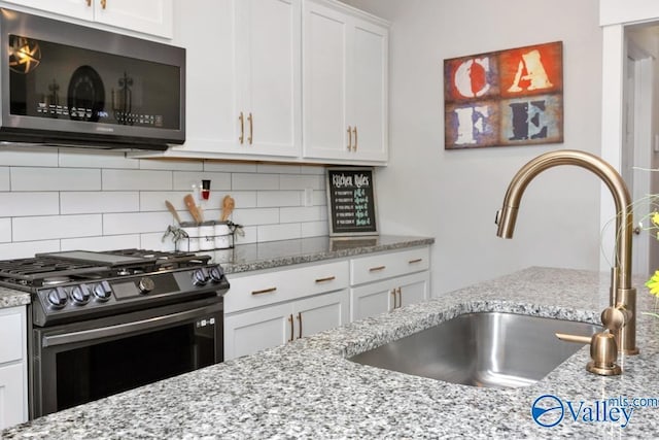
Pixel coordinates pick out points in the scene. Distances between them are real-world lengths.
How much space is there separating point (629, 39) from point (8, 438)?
3.55 metres

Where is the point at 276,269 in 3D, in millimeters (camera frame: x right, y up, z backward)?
(-235, -219, -2682)

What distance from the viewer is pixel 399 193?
3924mm

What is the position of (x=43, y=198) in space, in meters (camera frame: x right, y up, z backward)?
(-1.16, 0.09, -2.45)

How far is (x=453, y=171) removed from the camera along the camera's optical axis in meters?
3.67

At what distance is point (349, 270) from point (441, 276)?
0.88 metres

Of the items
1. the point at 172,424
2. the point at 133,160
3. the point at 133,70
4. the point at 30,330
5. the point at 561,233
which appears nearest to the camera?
the point at 172,424

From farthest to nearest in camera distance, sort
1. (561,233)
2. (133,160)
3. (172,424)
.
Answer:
(561,233) > (133,160) > (172,424)

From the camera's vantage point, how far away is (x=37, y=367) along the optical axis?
181 centimetres

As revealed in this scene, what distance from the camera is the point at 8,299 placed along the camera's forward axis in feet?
5.78

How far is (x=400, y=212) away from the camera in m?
3.93

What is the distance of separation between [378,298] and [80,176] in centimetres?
167

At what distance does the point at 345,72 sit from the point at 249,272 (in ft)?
5.04

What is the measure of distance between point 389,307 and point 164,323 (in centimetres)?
163

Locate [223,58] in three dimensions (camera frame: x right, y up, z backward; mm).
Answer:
(-484, 741, -2771)

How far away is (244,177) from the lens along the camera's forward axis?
132 inches

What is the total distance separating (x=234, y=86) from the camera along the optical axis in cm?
283

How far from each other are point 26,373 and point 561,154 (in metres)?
1.63

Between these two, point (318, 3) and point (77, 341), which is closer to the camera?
point (77, 341)

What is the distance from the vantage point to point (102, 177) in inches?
104

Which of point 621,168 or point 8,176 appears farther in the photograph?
point 621,168

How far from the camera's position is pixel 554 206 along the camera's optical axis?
3320 mm

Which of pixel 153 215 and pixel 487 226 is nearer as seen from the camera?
pixel 153 215
